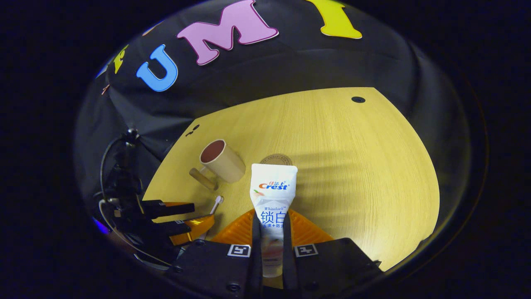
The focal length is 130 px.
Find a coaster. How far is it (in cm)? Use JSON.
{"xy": [277, 159], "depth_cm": 32.2}
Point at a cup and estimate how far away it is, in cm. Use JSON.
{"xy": [220, 160], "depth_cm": 25.6}
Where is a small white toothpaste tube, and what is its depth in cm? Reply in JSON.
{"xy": [274, 177], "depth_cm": 13.0}
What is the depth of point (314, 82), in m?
0.457
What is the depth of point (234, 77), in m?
0.477
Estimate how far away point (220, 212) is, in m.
0.279
